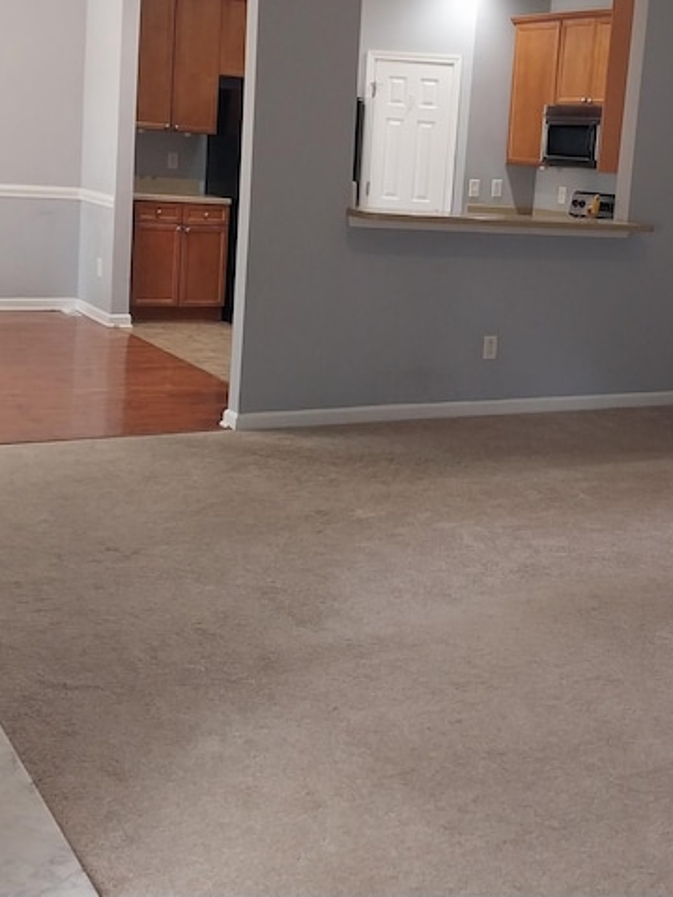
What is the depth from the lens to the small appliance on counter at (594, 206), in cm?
780.5
